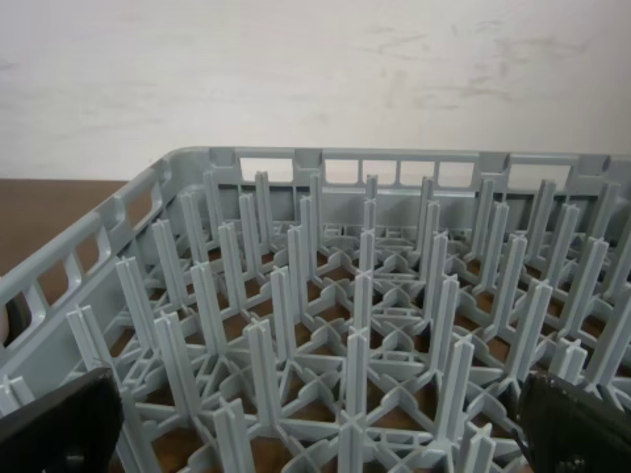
distant one of the spot at [297, 354], the spot at [7, 231]: the spot at [7, 231]
deeper object, the spot at [422, 364] vs the spot at [543, 243]: the spot at [543, 243]
camera range gap the spot at [413, 40] over the spot at [592, 361]: 0.236 m
